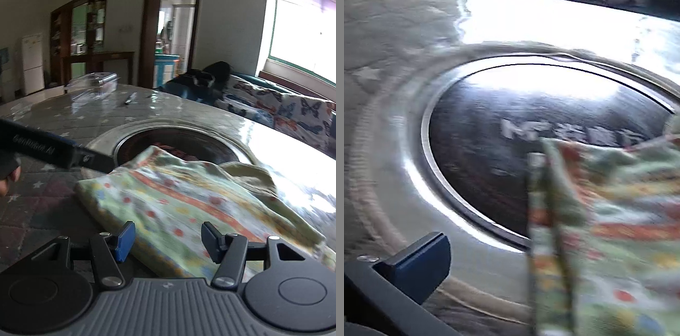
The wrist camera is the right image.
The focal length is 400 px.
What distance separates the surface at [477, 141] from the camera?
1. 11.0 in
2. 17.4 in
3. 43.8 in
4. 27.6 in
1
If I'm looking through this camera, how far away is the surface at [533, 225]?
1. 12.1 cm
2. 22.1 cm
2
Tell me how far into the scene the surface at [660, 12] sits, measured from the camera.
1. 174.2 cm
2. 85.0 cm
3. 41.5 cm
1
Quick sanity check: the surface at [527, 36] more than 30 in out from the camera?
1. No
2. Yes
1
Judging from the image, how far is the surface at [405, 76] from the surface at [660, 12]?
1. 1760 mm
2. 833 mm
1
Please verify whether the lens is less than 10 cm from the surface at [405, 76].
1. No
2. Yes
1
